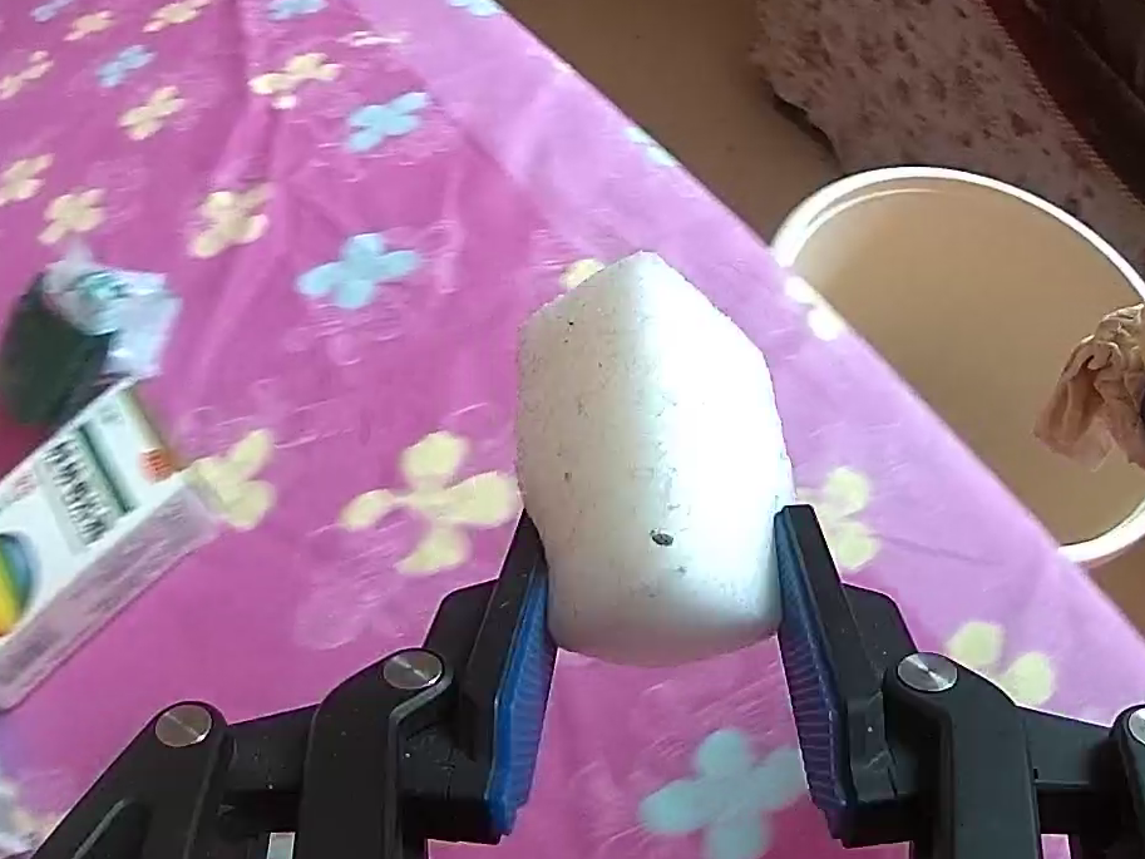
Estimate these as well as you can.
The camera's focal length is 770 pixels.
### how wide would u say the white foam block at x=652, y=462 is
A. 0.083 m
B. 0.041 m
B

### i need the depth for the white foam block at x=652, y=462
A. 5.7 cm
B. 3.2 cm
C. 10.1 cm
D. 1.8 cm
C

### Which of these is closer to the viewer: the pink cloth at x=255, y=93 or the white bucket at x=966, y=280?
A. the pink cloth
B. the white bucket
A

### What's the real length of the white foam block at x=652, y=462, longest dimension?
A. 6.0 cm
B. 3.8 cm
A

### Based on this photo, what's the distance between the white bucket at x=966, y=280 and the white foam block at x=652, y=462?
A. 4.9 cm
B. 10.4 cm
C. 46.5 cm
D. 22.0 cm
C

